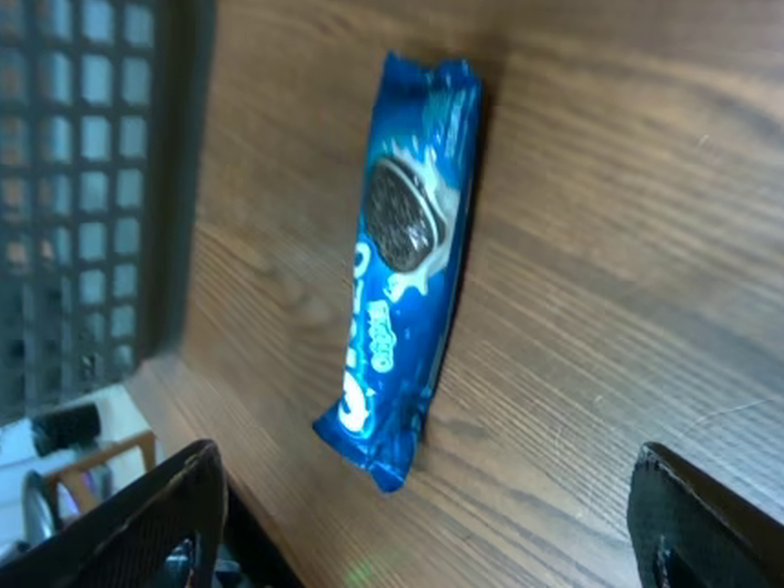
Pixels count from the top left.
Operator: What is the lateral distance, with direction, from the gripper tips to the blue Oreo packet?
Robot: 1.1 cm to the left
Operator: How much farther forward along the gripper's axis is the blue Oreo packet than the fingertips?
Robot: 14.9 cm
